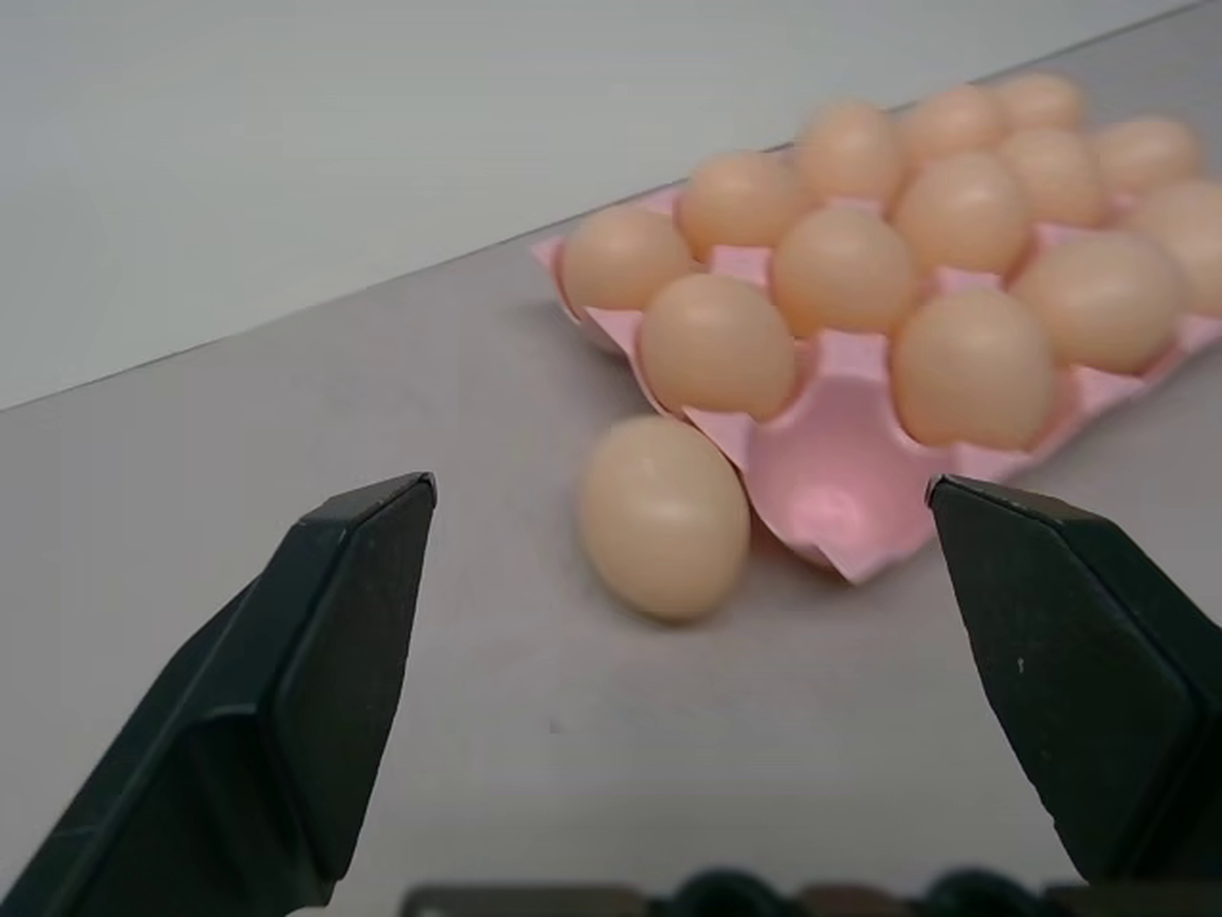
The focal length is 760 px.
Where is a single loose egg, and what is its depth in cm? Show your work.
Location: (663, 516)
Endpoints: (594, 450), (733, 589)
Size in the image = √((733 − 594)² + (589 − 450)²) = 197 px
True size ≈ 4.5 cm
Depth = focal length × true size / size in the image = 760 × 4.5 / 197 = 17.4 cm
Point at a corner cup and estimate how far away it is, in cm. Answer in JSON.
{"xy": [848, 470], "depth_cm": 19.4}
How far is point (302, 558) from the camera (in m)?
0.073
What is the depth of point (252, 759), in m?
0.060
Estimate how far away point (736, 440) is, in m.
0.178
